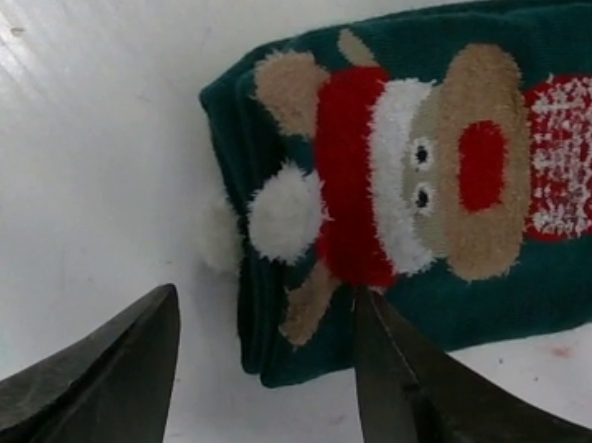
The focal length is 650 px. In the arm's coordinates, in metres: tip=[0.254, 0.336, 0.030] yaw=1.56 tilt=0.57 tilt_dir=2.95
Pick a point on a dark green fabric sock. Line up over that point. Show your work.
Dark green fabric sock: pixel (531, 165)
Spot straight below the gripper: (261, 291)
Offset right in the image ≈ 0.068 m
Offset up in the image ≈ 0.028 m
Image right, in the arm's axes = (cos(yaw), sin(yaw)) = (cos(1.56), sin(1.56)) = (0.011, 1.000)
Image up, in the arm's axes = (-sin(yaw), cos(yaw)) = (-1.000, 0.011)
Move = offset right * image right + offset up * image up = 0.068 * (0.011, 1.000) + 0.028 * (-1.000, 0.011) = (-0.027, 0.068) m
New position = tip + move = (0.254, 0.336) + (-0.027, 0.068) = (0.227, 0.404) m
Distance to move = sqrt((-0.027)^2 + 0.068^2) = 0.073 m
Already lined up (within 0.02 m)? 0.073 >= 0.02, so no
